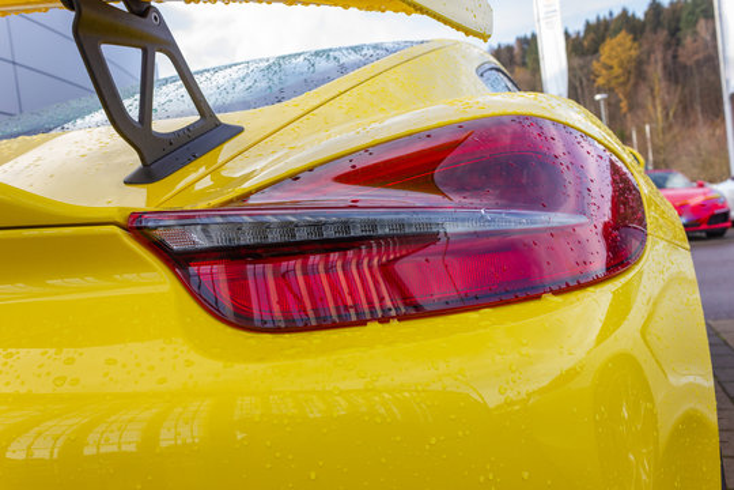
The length of the led light strip is about 40 centimeters.
